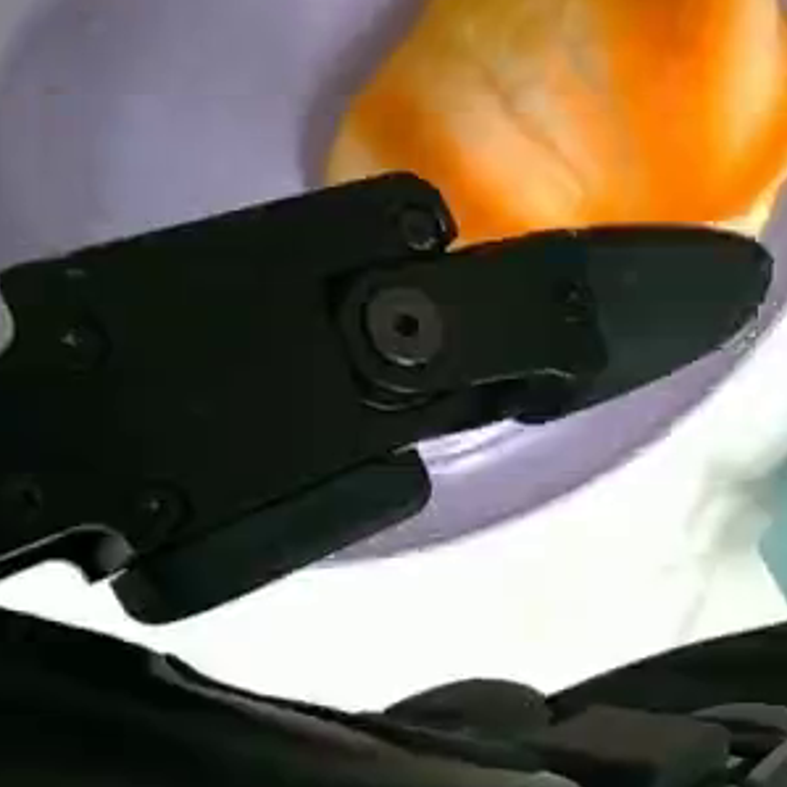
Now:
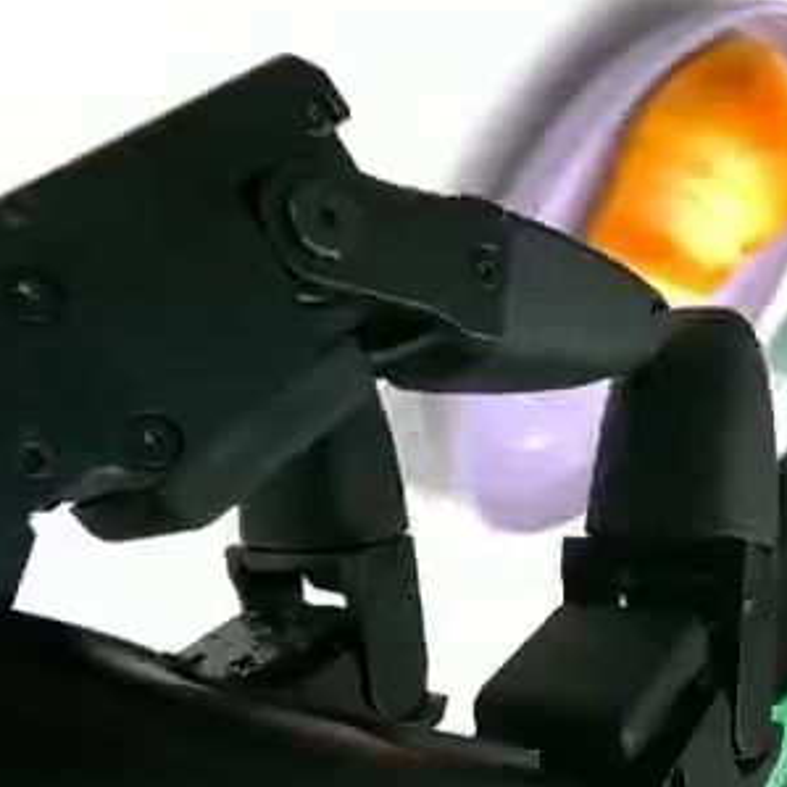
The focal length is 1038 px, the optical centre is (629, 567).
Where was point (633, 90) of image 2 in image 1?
out of view
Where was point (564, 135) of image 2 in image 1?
out of view
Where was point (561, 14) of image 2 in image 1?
out of view
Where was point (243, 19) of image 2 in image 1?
out of view
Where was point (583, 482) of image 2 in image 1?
hidden
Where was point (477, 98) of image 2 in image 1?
out of view
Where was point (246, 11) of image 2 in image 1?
out of view
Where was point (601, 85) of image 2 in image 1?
out of view
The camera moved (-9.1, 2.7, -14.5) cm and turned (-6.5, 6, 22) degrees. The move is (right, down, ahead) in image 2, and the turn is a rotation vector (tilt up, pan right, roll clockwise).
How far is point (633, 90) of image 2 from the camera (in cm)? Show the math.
Match in image 1: out of view, so can't triangulate
Estimated depth ≈ 27.7 cm
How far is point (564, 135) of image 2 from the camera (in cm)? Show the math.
Match in image 1: out of view, so can't triangulate
Estimated depth ≈ 27.8 cm
